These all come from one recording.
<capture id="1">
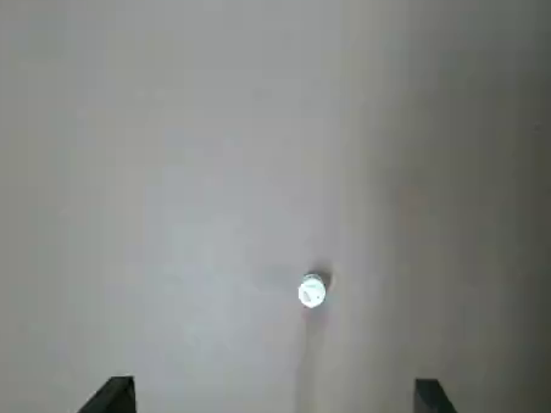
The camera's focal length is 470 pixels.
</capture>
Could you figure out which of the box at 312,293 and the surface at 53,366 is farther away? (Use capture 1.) the surface at 53,366
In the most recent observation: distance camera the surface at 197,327 approx. 646 mm
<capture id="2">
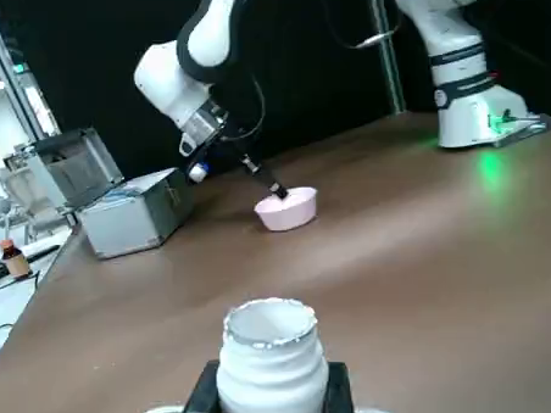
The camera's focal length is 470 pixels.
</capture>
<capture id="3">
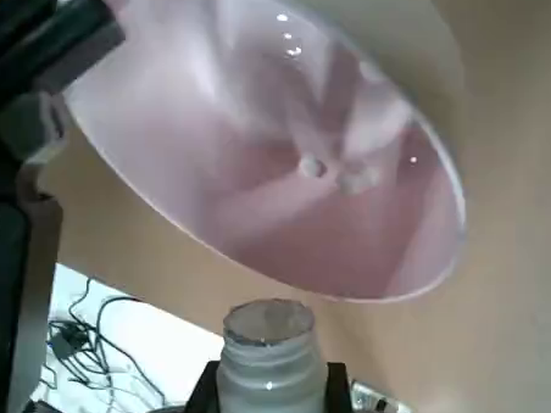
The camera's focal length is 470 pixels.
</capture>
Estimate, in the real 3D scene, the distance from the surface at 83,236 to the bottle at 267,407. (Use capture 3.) approx. 653 mm
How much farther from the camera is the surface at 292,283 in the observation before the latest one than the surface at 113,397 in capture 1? 531 mm
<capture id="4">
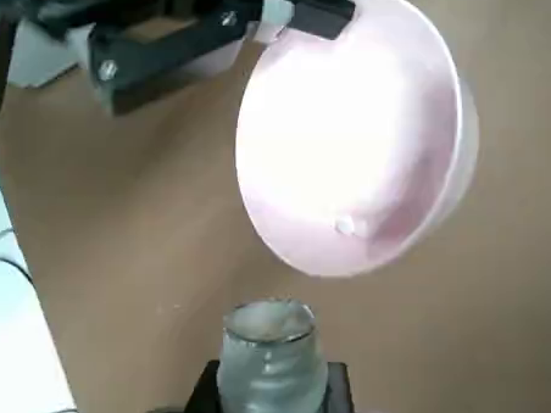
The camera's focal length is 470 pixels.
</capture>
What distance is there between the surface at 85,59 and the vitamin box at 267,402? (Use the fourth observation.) approx. 151 mm
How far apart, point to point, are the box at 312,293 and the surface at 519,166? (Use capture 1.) approx. 314 mm
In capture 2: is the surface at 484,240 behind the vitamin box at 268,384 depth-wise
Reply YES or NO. YES
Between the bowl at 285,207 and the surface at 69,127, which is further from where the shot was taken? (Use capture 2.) the surface at 69,127
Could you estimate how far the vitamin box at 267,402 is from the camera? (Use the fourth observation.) approx. 123 mm
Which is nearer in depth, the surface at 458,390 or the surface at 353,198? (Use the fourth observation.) the surface at 353,198
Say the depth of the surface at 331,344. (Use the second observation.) approx. 496 mm
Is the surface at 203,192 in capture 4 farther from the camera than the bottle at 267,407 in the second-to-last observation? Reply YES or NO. YES
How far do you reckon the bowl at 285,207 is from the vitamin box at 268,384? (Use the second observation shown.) approx. 753 mm
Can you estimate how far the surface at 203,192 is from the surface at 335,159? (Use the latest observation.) approx. 330 mm
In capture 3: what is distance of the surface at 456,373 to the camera approx. 487 mm
